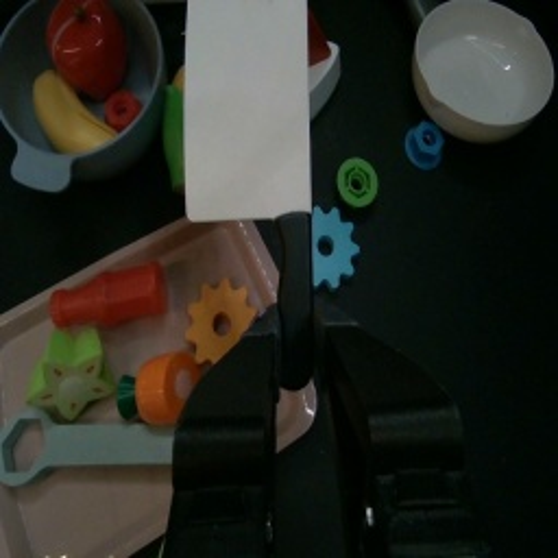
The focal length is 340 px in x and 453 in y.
lens-to-white bowl at [487, 66] distance	13.1 in.
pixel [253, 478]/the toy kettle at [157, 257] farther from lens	Toy kettle not visible.
distance camera to the blue gear	11.5 in.
pale broad blade visible	YES.
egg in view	NO.
